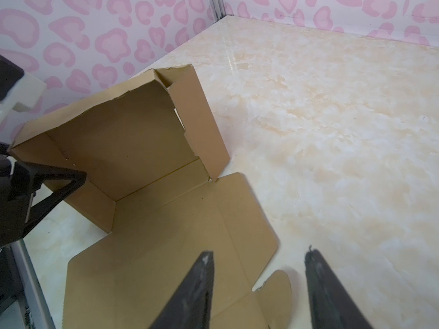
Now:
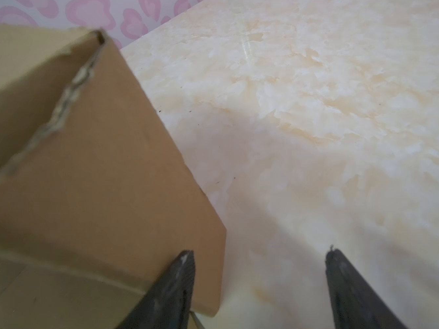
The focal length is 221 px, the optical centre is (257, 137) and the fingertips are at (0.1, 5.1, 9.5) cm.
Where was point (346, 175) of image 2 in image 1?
[297, 150]
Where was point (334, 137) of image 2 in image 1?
[291, 130]
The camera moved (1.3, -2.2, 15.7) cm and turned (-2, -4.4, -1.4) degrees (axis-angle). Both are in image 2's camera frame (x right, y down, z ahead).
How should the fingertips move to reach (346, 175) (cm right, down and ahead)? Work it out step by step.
In image 1: (297, 150)
Lens distortion: small
With the camera's turn undone = (297, 150) rotated by (2, 4.4, 1.4) degrees = (314, 144)
Shift in x = 314 - 346 = -32 px
Pixels from centre = 314 - 257 = 57 px
Depth = (focal length * move right - pixels from centre * move ahead) / shift = (221 * 1.3 - 57 * 15.7) / (-32) = (287.3 - 894.9) / (-32) = -607.6 / (-32) = 19.0 cm
Right of the camera: about 7.7 cm
Down from the camera: about 3.1 cm
Offset = (right, down, depth) - fingertips = (7.7, 3.1, 19.0) - (0.1, 5.1, 9.5) = (7.6, -2.0, 9.5) cm
Between the fingers? no
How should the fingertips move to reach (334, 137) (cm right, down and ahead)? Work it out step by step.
In image 1: (291, 130)
Lens distortion: small
With the camera's turn undone = (291, 130) rotated by (2, 4.4, 1.4) degrees = (309, 123)
Shift in x = 309 - 334 = -25 px
Pixels from centre = 309 - 257 = 52 px
Depth = (focal length * move right - pixels from centre * move ahead) / shift = (221 * 1.3 - 52 * 15.7) / (-25) = (287.3 - 816.4) / (-25) = -529.1 / (-25) = 21.2 cm
Right of the camera = (x - centre x) * depth / focal length = (334 - 257) * 21.2 / 221 = 7.4 cm
Down from the camera = (y - centre y) * depth / focal length = (137 - 137) * 21.2 / 221 = 0.0 cm
Offset = (right, down, depth) - fingertips = (7.4, 0.0, 21.2) - (0.1, 5.1, 9.5) = (7.3, -5.1, 11.7) cm
Between the fingers? no
